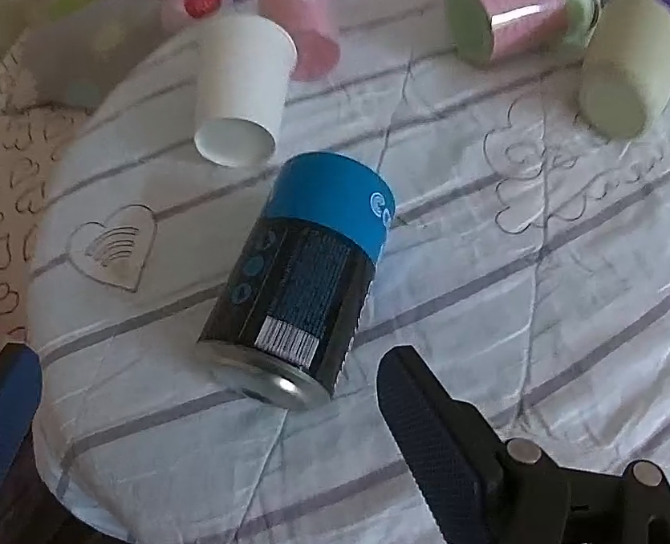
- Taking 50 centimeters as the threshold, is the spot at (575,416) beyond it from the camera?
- Nope.
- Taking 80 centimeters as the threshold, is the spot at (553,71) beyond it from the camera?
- Nope.
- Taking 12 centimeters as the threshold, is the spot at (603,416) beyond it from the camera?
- Yep.
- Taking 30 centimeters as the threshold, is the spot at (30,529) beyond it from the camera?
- Yep.
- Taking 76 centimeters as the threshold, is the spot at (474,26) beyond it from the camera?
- Nope.
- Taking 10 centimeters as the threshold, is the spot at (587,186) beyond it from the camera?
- Yep.
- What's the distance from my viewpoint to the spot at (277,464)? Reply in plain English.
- The camera is separated from the spot at (277,464) by 22.0 centimeters.
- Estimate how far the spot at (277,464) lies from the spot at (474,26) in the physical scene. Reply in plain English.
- A straight line from the spot at (474,26) to the spot at (277,464) would be 32.0 centimeters long.
